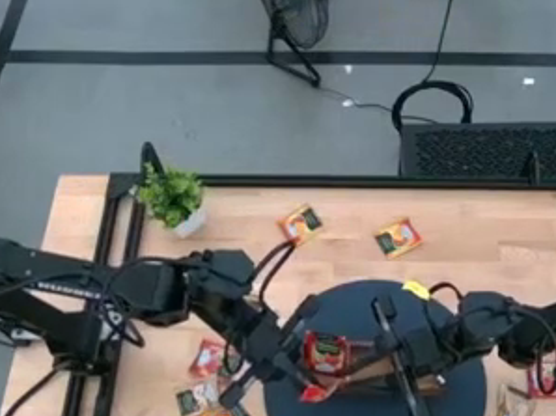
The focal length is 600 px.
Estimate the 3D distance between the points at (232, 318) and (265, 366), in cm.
7.4
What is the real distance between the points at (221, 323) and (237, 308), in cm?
2.8
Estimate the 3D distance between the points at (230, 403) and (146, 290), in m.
0.17
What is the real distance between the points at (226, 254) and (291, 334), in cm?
14.2
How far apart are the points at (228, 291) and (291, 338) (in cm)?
12.1
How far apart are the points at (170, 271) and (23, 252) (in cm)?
16.6
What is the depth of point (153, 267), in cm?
74.6
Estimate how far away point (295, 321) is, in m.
0.77
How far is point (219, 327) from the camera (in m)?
0.76
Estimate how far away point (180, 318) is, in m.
0.73
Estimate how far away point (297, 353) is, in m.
0.76
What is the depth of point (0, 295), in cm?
76.7
